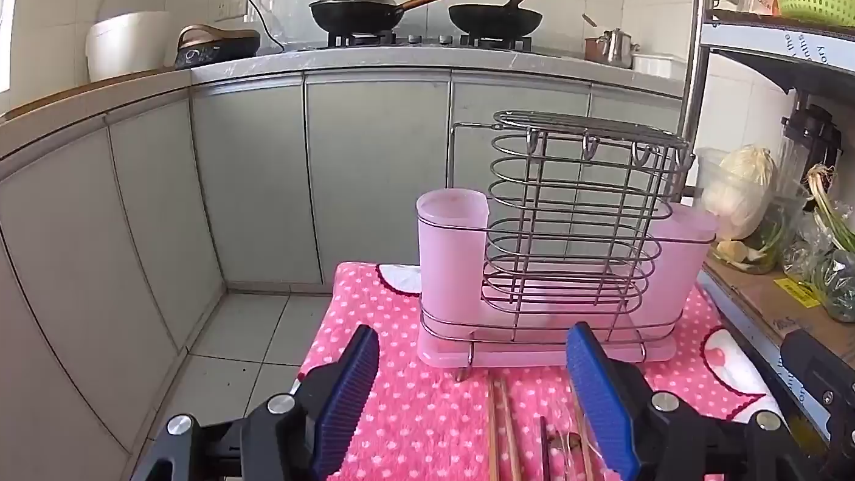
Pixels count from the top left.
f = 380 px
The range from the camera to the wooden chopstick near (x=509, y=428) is 293 mm.
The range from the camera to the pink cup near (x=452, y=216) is 294 mm.
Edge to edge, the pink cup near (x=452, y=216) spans 55 mm.
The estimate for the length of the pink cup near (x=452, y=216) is 139 mm.
